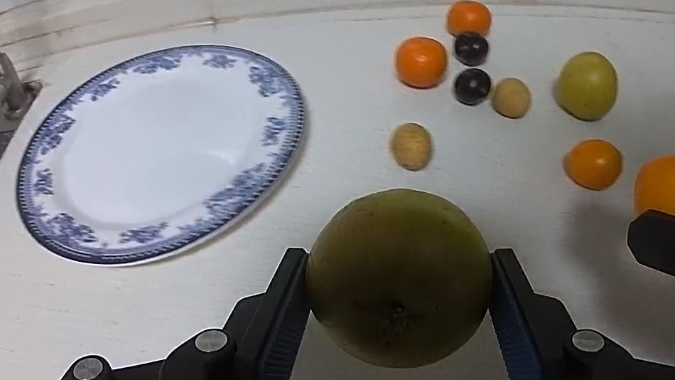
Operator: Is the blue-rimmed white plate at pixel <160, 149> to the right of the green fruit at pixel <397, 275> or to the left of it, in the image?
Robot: left
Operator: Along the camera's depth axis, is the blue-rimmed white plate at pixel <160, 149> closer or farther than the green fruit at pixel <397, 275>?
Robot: farther
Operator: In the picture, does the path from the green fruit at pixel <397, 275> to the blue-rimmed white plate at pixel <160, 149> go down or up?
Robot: up
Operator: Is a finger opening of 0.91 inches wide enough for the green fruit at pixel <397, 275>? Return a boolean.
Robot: False
